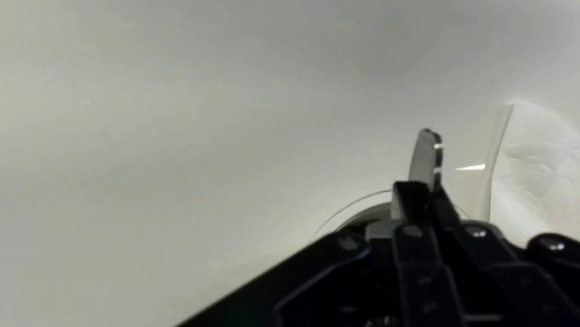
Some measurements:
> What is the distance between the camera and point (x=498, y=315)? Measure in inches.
3.7 in.
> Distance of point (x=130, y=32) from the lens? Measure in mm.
286 mm.
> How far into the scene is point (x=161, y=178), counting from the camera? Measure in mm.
287 mm.
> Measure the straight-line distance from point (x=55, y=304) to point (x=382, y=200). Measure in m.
0.212 m.
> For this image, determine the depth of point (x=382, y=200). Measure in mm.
330 mm.
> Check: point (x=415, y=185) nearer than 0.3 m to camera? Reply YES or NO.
YES.
